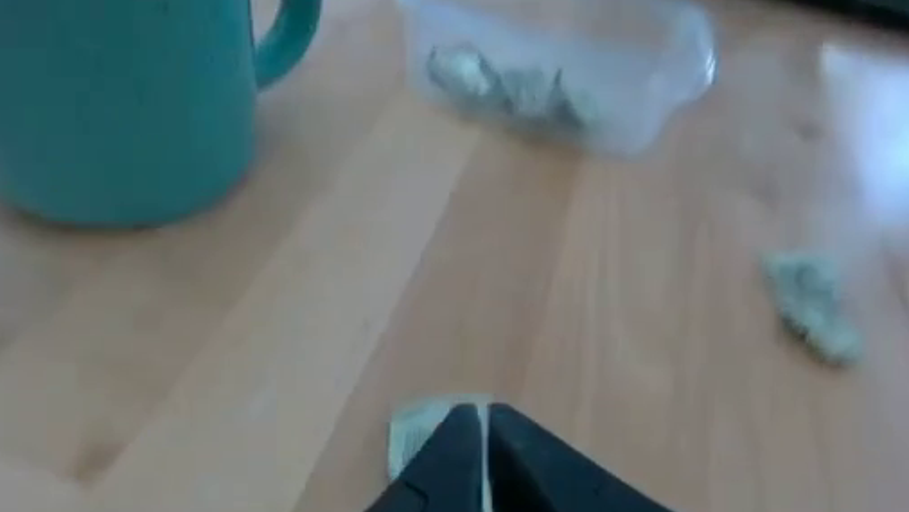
[INFO] Wrist image vertical direction from the gripper's centerline for the bin at [561, 67]: up
[INFO] the bin at [561, 67] z distance from camera: 26 cm
[INFO] the bin at [561, 67] horizontal side vs hand: right
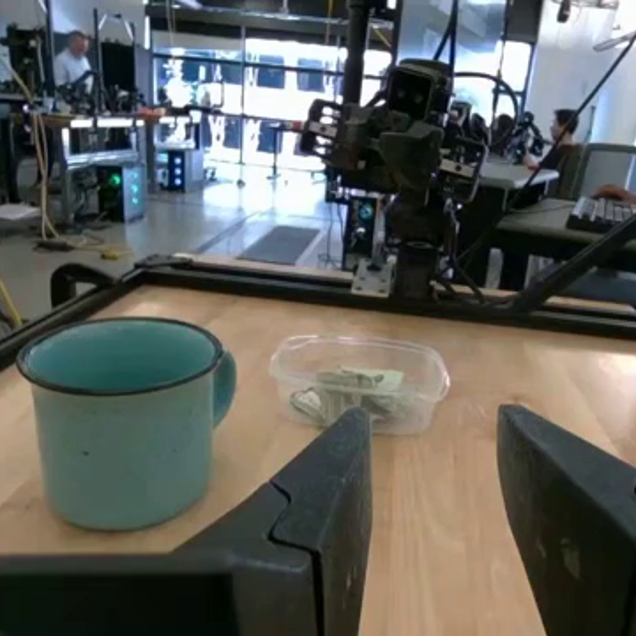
[INFO] the bin at [359, 382] z distance from camera: 46 cm
[INFO] the bin at [359, 382] horizontal side vs hand: left
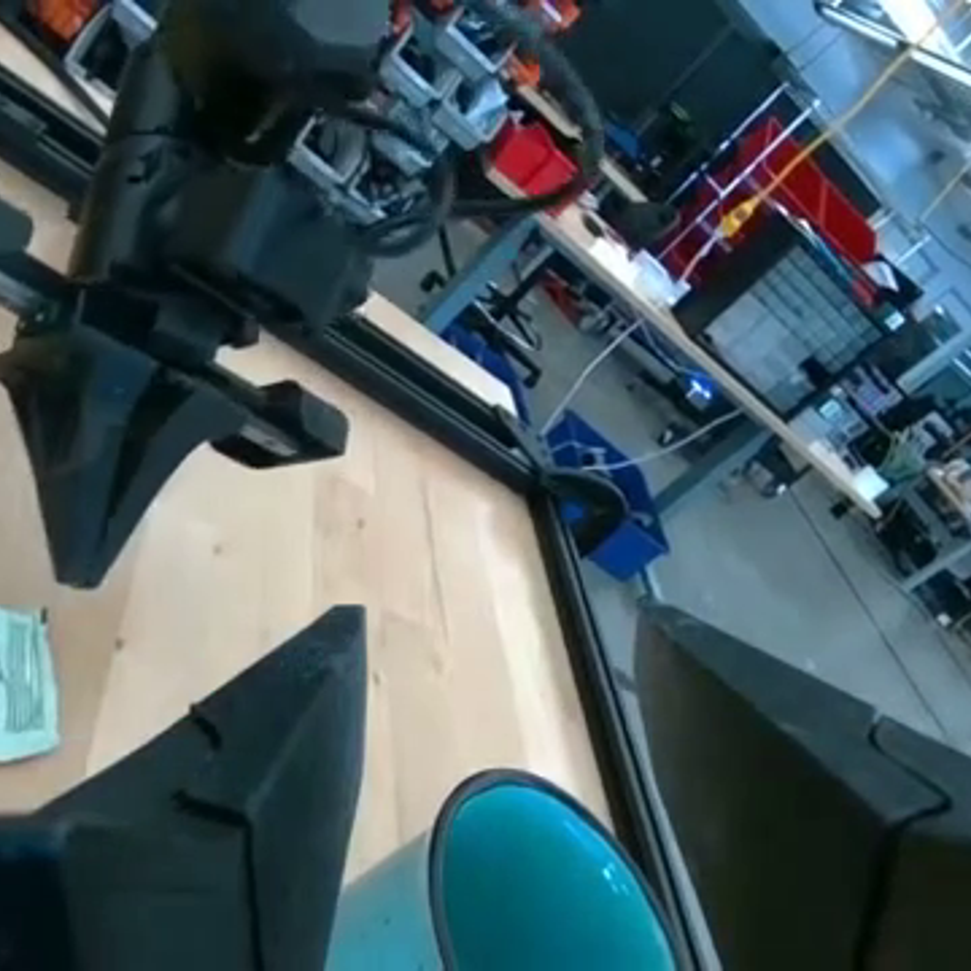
[INFO] the packet z distance from camera: 30 cm
[INFO] the packet horizontal side vs hand: left
